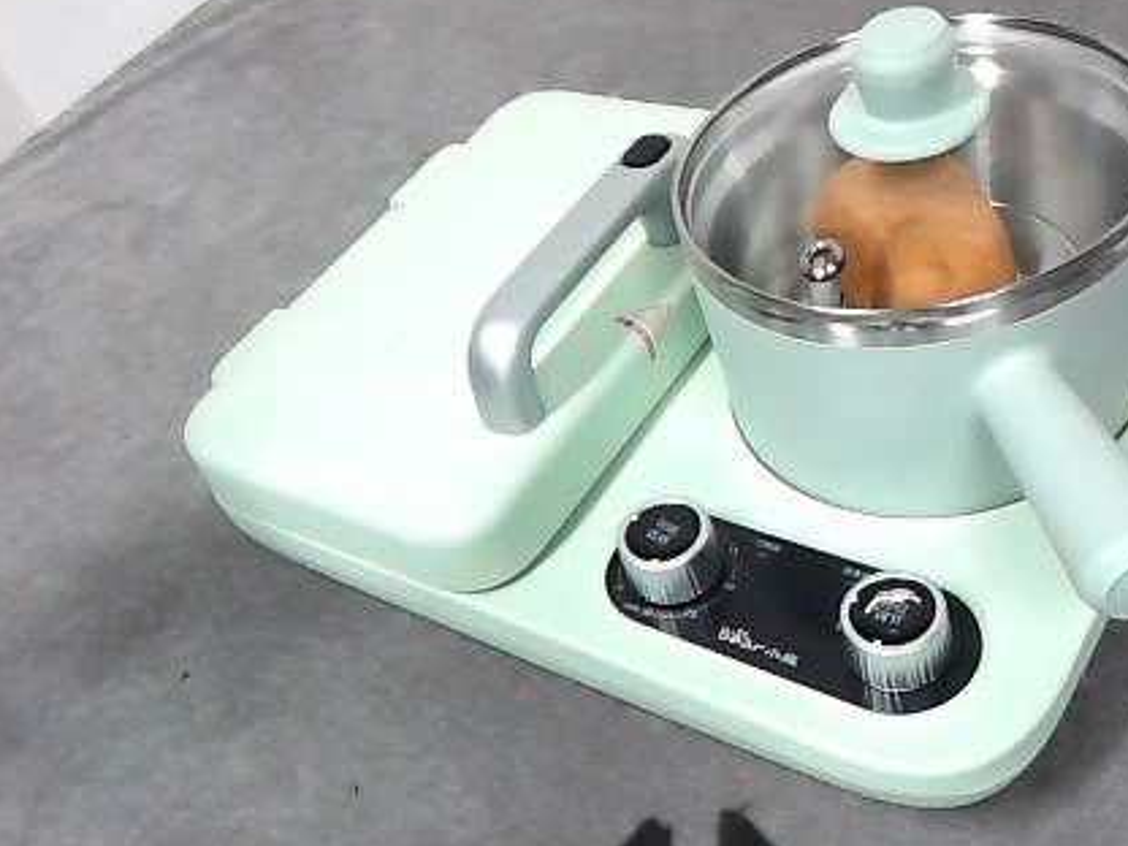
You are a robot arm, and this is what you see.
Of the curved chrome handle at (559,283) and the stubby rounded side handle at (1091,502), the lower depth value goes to the stubby rounded side handle.
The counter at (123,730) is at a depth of 0.51 m.
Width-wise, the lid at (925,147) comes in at 0.04 m.
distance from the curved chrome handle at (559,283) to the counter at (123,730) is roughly 0.27 m
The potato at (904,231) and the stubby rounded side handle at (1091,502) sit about 0.12 m from each other.
